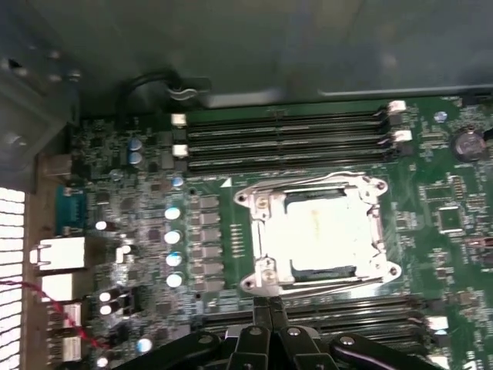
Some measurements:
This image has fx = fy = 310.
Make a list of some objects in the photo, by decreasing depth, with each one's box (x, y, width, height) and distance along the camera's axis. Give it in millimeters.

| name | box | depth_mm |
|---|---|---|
| black RAM slot | [187, 112, 197, 21] | 208 |
| black RAM slot | [189, 134, 202, 21] | 208 |
| black RAM slot | [187, 125, 201, 21] | 207 |
| black RAM slot | [189, 150, 204, 18] | 205 |
| black RAM slot | [189, 140, 202, 23] | 204 |
| black RAM slot | [188, 150, 205, 26] | 200 |
| green motherboard | [57, 96, 436, 273] | 200 |
| silver CPU socket | [234, 172, 167, 126] | 191 |
| black RAM slot | [288, 305, 123, 15] | 189 |
| black RAM slot | [287, 295, 137, 22] | 188 |
| black RAM slot | [290, 311, 133, 20] | 186 |
| black RAM slot | [297, 321, 130, 15] | 186 |
| black RAM slot | [320, 324, 108, 16] | 186 |
| black RAM slot | [192, 311, 61, 19] | 186 |
| black RAM slot | [366, 331, 53, 11] | 185 |
| black RAM slot | [206, 326, 21, 13] | 183 |
| black RAM slot | [380, 341, 50, 15] | 182 |
| black cable | [115, 69, 67, 60] | 175 |
| red wire | [0, 281, 108, 67] | 169 |

